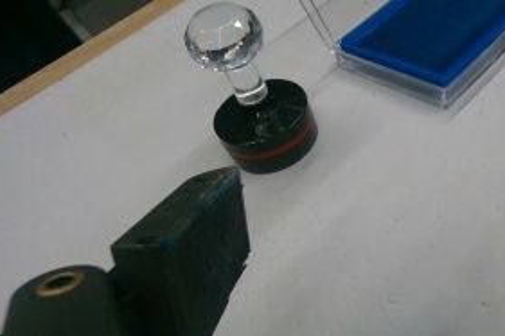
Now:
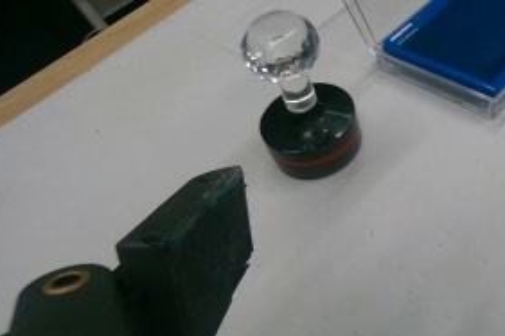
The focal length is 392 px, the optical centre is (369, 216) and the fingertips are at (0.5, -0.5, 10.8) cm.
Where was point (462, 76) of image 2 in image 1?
[415, 69]
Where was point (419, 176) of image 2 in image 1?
[372, 166]
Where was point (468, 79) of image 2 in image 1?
[420, 72]
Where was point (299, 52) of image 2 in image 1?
[240, 37]
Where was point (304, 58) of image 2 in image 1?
[247, 43]
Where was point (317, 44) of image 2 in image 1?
[260, 30]
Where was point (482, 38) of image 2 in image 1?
[436, 34]
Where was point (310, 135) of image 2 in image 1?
[262, 128]
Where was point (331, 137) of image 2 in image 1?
[283, 129]
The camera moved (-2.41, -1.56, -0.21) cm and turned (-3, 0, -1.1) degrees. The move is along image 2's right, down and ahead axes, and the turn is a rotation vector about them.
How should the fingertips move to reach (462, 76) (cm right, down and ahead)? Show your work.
Same point in image 1: (415, 69)
Lens distortion: small
Corrected for the turn = (415, 69) rotated by (3, 0, 1.1) degrees = (419, 46)
Disparity in x = 419 - 462 = -43 px
Pixels from centre = 419 - 369 = 50 px
Depth = (focal length × move right - pixels from centre × move ahead) / disparity = (392 × (-2.41) - 50 × (-0.21)) / (-43) = (-944.72 - (-10.5)) / (-43) = -934.22 / (-43) = 21.7 cm
Right of the camera = (x - centre x) × depth / focal length = (462 - 369) × 21.7 / 392 = 5.1 cm
Down from the camera = (y - centre y) × depth / focal length = (76 - 216) × 21.7 / 392 = -7.8 cm
Offset = (right, down, depth) - fingertips = (5.1, -7.8, 21.7) - (0.5, -0.5, 10.8) = (4.6, -7.3, 10.9) cm
Between the fingers? no
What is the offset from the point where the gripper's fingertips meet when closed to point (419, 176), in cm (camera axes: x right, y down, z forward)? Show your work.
Same point in image 1: (372, 166)
Lens distortion: small
Corrected for the turn = (372, 166) rotated by (3, 0, 1.1) degrees = (373, 145)
Disparity in x = 373 - 419 = -46 px
Pixels from centre = 373 - 369 = 4 px
Depth = (focal length × move right - pixels from centre × move ahead) / disparity = (392 × (-2.41) - 4 × (-0.21)) / (-46) = (-944.72 - (-0.84)) / (-46) = -943.88 / (-46) = 20.5 cm
Right of the camera = (x - centre x) × depth / focal length = (419 - 369) × 20.5 / 392 = 2.6 cm
Down from the camera = (y - centre y) × depth / focal length = (176 - 216) × 20.5 / 392 = -2.1 cm
Offset = (right, down, depth) - fingertips = (2.6, -2.1, 20.5) - (0.5, -0.5, 10.8) = (2.1, -1.6, 9.7) cm
Between the fingers? no
